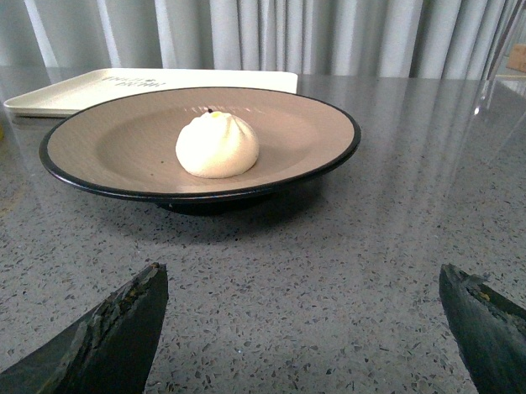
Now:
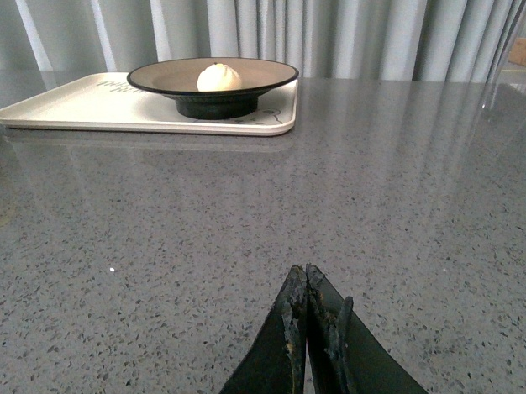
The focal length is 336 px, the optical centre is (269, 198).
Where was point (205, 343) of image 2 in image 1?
[210, 293]
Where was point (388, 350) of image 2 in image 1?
[380, 299]
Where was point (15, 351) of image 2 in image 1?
[35, 298]
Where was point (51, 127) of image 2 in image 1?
[60, 115]
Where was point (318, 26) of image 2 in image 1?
[318, 24]
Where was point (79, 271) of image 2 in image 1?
[91, 235]
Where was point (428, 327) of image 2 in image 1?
[418, 281]
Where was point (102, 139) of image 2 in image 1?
hidden
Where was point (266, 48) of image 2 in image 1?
[267, 45]
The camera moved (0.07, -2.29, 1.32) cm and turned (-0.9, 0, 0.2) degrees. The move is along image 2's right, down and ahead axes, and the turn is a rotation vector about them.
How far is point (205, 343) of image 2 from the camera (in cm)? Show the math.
In image 1: (210, 293)
Lens distortion: small
Without the rotation = (210, 293) rotated by (0.9, 0, -0.2) degrees = (211, 288)
Parallax in y = 288 - 343 = -55 px
Pixels from centre = 288 - 198 = 90 px
Depth = (focal length · move down - pixels from centre · move ahead) / parallax = (336 · (-2.29) - 90 · 1.32) / (-55) = (-769.44 - 118.8) / (-55) = -888.24 / (-55) = 16.1 cm
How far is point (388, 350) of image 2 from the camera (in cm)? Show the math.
In image 1: (380, 299)
Lens distortion: small
Without the rotation = (380, 299) rotated by (0.9, 0, -0.2) degrees = (380, 293)
Parallax in y = 293 - 350 = -57 px
Pixels from centre = 293 - 198 = 95 px
Depth = (focal length · move down - pixels from centre · move ahead) / parallax = (336 · (-2.29) - 95 · 1.32) / (-57) = (-769.44 - 125.4) / (-57) = -894.84 / (-57) = 15.7 cm
